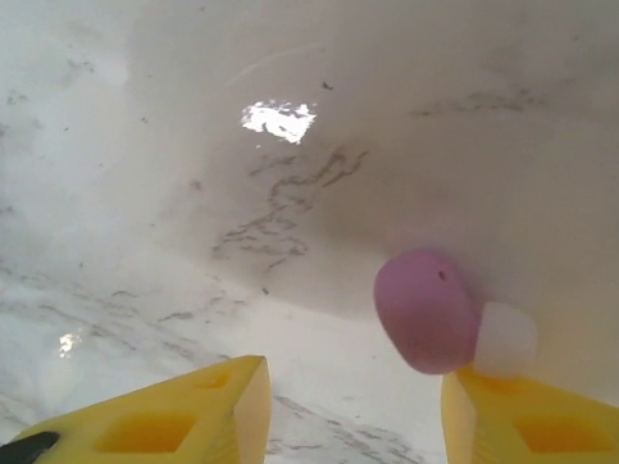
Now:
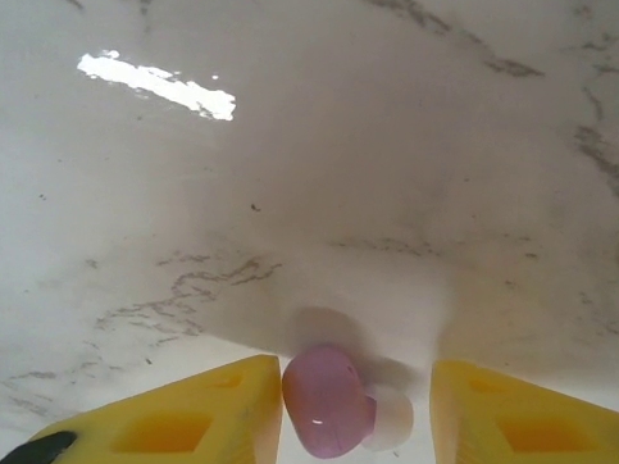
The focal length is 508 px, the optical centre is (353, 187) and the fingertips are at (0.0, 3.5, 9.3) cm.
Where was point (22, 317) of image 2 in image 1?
[154, 253]
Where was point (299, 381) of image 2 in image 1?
[390, 290]
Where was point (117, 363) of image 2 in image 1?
[238, 296]
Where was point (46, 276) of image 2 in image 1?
[164, 205]
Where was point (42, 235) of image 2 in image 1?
[152, 161]
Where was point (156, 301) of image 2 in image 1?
[258, 219]
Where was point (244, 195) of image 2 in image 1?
[313, 73]
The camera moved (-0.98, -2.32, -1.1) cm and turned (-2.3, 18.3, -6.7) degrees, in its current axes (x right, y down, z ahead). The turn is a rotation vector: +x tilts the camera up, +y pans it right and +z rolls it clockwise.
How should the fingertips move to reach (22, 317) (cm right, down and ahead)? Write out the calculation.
Match in image 1: (154, 253)
Lens distortion: small
With the camera's turn undone = (154, 253) rotated by (2.3, -18.3, 6.7) degrees = (-74, 205)
Disparity in y = 205 − 317 = -112 px
Pixels from centre = 205 − 187 = 18 px
Depth = (focal length × move down − pixels from centre × move ahead) / disparity = (508 × (-2.32) − 18 × (-1.1)) / (-112) = (-1178.56 − (-19.8)) / (-112) = -1158.76 / (-112) = 10.3 cm
Right of the camera = (x − centre x) × depth / focal length = (22 − 353) × 10.3 / 508 = -6.7 cm
Down from the camera = (y − centre y) × depth / focal length = (317 − 187) × 10.3 / 508 = 2.6 cm
Offset = (right, down, depth) − fingertips = (-6.7, 2.6, 10.3) − (0.0, 3.5, 9.3) = (-6.7, -0.9, 1.0) cm
Between the fingers? no
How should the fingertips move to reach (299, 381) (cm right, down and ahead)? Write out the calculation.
Match in image 1: (390, 290)
Lens distortion: small
With the camera's turn undone = (390, 290) rotated by (2.3, -18.3, 6.7) degrees = (214, 266)
Disparity in y = 266 − 381 = -115 px
Pixels from centre = 266 − 187 = 79 px
Depth = (focal length × move down − pixels from centre × move ahead) / disparity = (508 × (-2.32) − 79 × (-1.1)) / (-115) = (-1178.56 − (-86.9)) / (-115) = -1091.66 / (-115) = 9.5 cm
Right of the camera = (x − centre x) × depth / focal length = (299 − 353) × 9.5 / 508 = -1.0 cm
Down from the camera = (y − centre y) × depth / focal length = (381 − 187) × 9.5 / 508 = 3.6 cm
Offset = (right, down, depth) − fingertips = (-1.0, 3.6, 9.5) − (0.0, 3.5, 9.3) = (-1.0, 0.1, 0.2) cm
Between the fingers? yes
